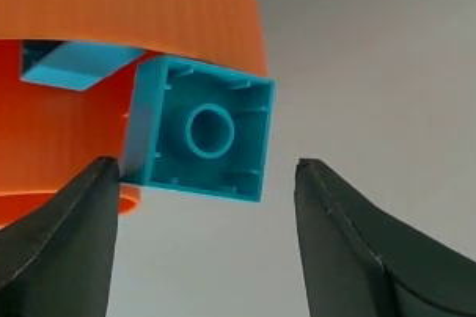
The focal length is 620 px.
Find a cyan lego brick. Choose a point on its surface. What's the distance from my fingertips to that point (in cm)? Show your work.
Where the fingertips would meet: pixel (205, 162), depth: about 14.9 cm
Cyan lego brick: pixel (197, 134), depth: about 15.8 cm
Ahead = object depth - fingertip depth = 15.8 - 14.9 = 0.9 cm
Right of the fingertips: about -0.2 cm
Down from the fingertips: about -0.6 cm
Straight-line distance = sqrt(ahead^2 + right^2 + down^2) = sqrt(0.9^2 + (-0.2)^2 + (-0.6)^2) = 1.1 cm
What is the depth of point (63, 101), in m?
0.172
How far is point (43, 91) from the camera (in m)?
0.171
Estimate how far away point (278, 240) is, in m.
0.340
